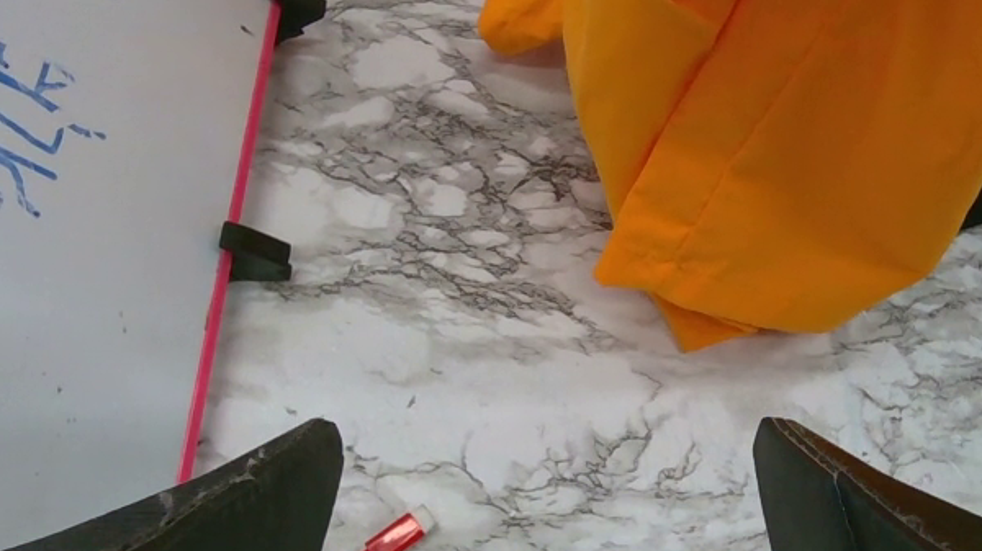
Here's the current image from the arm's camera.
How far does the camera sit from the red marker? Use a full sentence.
The red marker lies at roughly 307 millimetres from the camera.
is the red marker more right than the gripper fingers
No.
